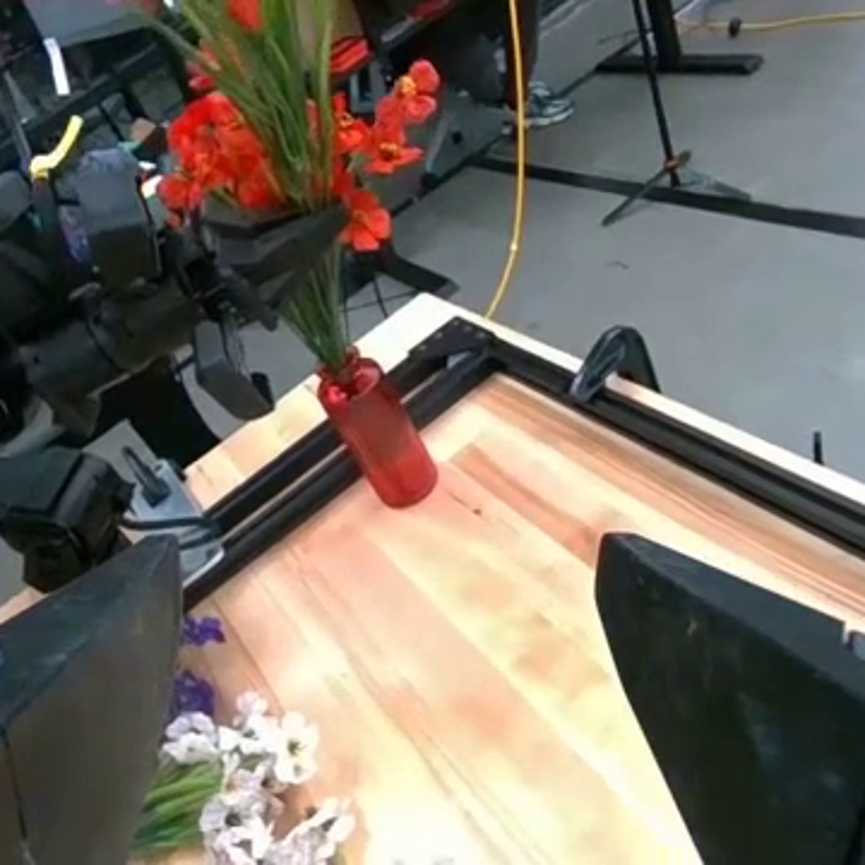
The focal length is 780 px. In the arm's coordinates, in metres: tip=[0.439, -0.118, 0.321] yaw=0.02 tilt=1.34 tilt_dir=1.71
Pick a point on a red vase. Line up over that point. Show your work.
Red vase: pixel (383, 438)
Spot straight below the gripper: below the picture
Error right in the picture ≈ -0.084 m
Error up in the picture ≈ 0.363 m
Picture right, in the arm's axes = (cos(yaw), sin(yaw)) = (cos(0.02), sin(0.02)) = (1.000, 0.020)
Picture up, in the arm's axes = (-sin(yaw), cos(yaw)) = (-0.020, 1.000)
Move = error right * picture right + error up * picture up = -0.084 * (1.000, 0.020) + 0.363 * (-0.020, 1.000) = (-0.091, 0.361) m
New position = tip + move = (0.439, -0.118) + (-0.091, 0.361) = (0.348, 0.243) m
Length of the move = sqrt((-0.091)^2 + 0.361^2) = 0.372 m
Lined up to begin with (within 0.02 m)? 0.372 >= 0.02, so no
